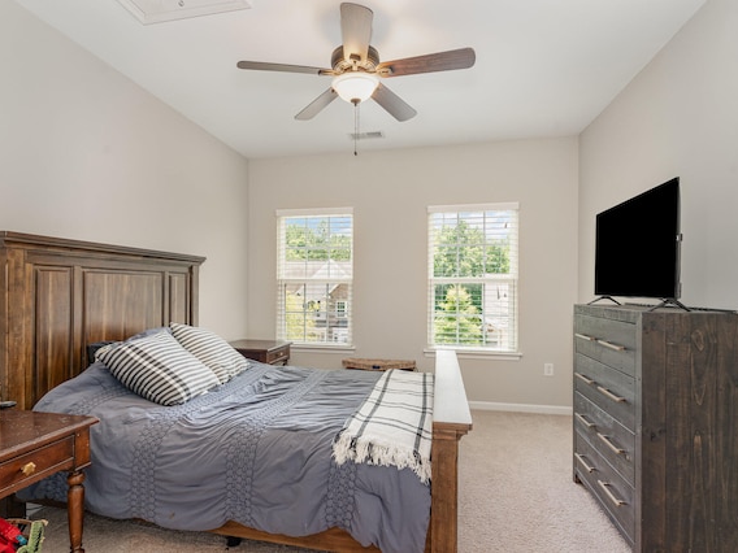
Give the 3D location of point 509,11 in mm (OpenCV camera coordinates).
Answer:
(769, -1452, 2238)

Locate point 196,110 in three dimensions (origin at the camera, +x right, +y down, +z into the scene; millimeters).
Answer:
(-1478, -1421, 3462)

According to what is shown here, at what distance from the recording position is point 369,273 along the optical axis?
4.49 metres

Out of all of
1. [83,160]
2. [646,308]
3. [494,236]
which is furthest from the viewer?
[494,236]

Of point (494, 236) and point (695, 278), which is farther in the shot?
point (494, 236)

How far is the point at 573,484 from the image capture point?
2.67m

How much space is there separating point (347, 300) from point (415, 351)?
0.93 m

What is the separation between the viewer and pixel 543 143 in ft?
13.6

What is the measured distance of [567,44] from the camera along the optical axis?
8.38 ft

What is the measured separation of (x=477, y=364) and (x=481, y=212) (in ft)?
5.20

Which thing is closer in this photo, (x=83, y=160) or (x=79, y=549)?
(x=79, y=549)

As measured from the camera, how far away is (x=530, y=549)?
2013mm

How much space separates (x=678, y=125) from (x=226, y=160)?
3842 mm

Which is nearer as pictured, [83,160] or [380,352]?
[83,160]

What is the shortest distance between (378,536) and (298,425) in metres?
0.56

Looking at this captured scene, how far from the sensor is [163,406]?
2106 millimetres

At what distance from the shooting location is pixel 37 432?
151cm

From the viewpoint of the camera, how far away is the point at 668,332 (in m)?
1.79

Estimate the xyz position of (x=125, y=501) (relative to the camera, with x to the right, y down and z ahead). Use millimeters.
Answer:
(-1081, 1000, 1784)

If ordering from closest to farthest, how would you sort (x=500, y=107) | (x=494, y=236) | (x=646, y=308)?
1. (x=646, y=308)
2. (x=500, y=107)
3. (x=494, y=236)

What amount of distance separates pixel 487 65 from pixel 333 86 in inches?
47.4

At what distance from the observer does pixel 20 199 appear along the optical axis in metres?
2.16

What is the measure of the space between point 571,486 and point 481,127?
3.02 meters
